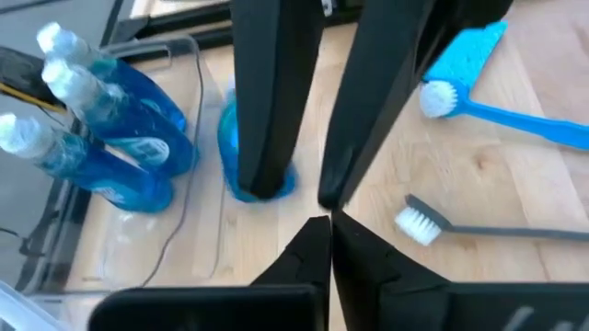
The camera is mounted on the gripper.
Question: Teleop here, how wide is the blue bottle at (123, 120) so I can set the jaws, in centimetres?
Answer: 5

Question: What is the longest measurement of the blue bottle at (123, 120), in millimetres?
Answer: 162

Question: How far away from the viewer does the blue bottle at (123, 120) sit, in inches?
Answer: 11

